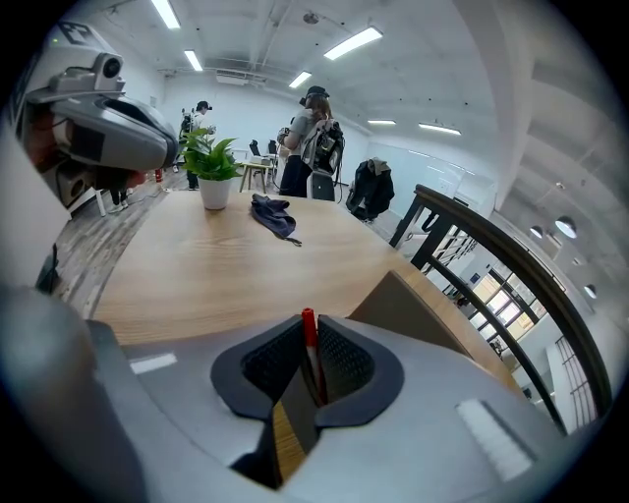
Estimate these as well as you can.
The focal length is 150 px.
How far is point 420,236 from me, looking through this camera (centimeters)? 71.2 centimeters.
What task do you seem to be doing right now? I seem to be holding a thin red object in my gripper over a wooden table, perhaps to move or place it.
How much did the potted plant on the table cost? I can't tell the plant's price from this photo.
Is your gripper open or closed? Mostly closed, with the jaw tips together
